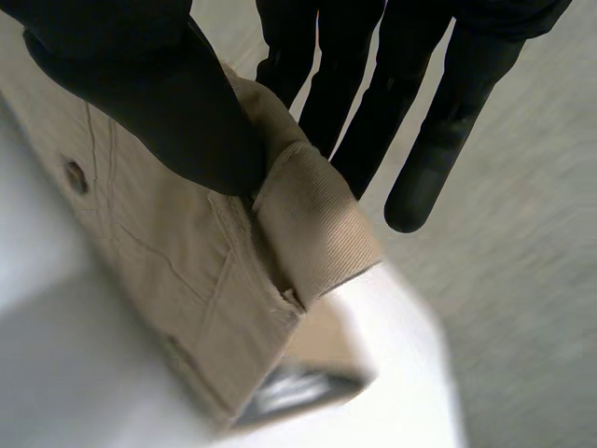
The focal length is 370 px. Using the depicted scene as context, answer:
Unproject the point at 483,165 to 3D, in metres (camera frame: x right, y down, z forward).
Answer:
(0.329, -0.096, 0.638)

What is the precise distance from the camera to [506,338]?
0.720 m

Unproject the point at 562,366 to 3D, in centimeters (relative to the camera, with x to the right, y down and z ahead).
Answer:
(51.8, 28.2, 70.6)

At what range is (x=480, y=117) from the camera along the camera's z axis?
61.6 cm

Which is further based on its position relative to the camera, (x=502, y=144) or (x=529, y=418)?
(x=529, y=418)

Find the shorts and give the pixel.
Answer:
(205, 280)

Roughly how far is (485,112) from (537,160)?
119mm

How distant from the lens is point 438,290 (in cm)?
73.1

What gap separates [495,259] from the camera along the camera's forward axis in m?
0.681

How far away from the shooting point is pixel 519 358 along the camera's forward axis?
0.726 m

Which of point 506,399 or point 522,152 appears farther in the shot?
point 506,399

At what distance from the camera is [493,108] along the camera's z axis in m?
0.607

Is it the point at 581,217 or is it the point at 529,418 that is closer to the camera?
the point at 581,217

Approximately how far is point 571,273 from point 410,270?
276 millimetres

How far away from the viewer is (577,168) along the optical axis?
23.56 inches

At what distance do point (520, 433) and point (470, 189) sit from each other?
550 mm

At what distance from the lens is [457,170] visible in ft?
2.143

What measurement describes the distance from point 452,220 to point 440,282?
0.423 feet

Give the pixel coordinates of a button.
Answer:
(75, 177)
